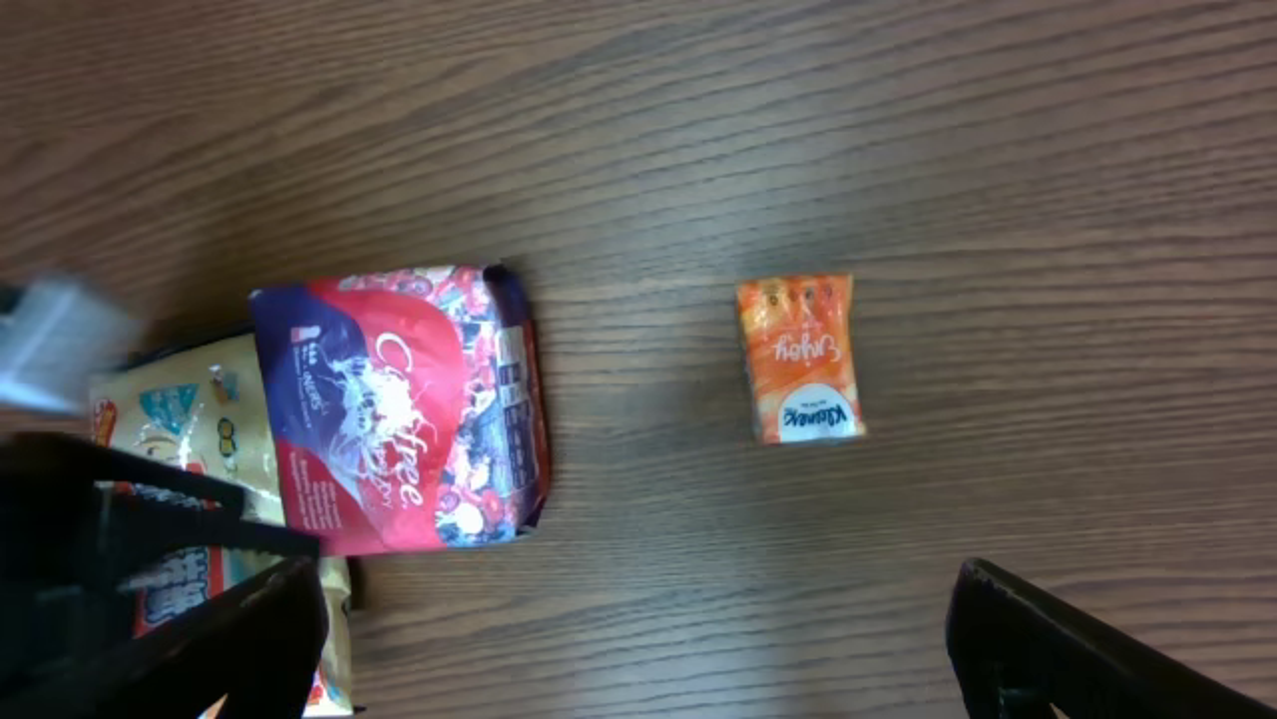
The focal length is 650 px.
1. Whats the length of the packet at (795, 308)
~7.4 cm
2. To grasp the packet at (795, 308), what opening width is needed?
~4.5 cm
